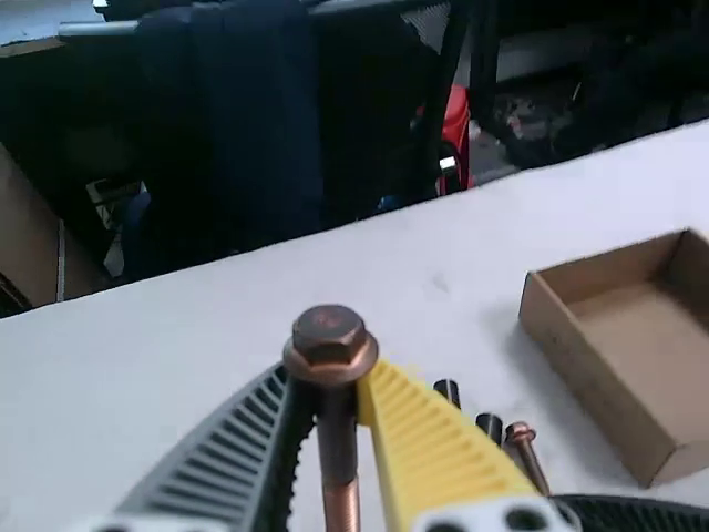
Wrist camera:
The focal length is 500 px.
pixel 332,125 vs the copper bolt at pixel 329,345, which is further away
Pixel 332,125.
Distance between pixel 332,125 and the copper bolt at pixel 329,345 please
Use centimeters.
Approx. 64.7cm.
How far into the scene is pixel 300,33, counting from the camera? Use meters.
Approx. 0.585m.
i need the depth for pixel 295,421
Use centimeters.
Approx. 10.5cm.
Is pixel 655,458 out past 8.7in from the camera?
Yes.
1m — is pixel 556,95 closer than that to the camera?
No.
